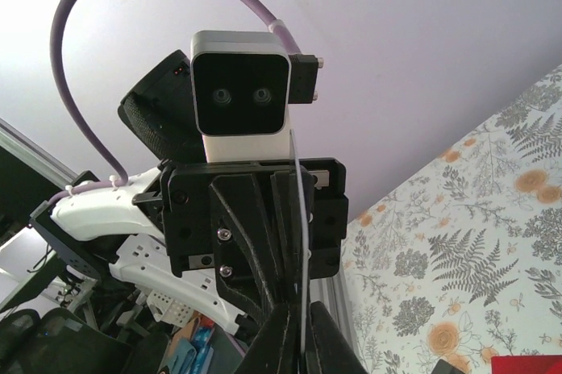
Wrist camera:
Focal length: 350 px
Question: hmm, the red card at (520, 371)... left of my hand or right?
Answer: Going by the photo, right.

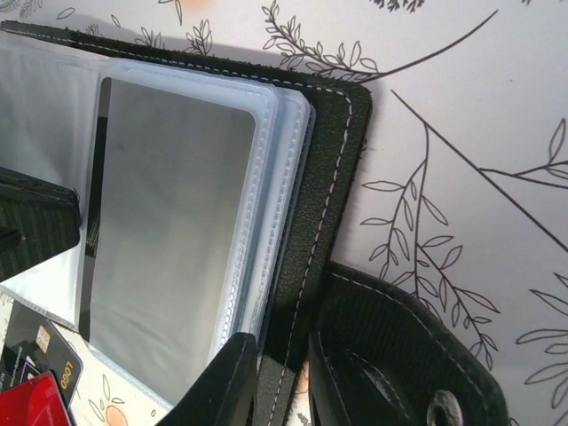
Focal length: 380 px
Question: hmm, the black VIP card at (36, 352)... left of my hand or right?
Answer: Going by the photo, left.

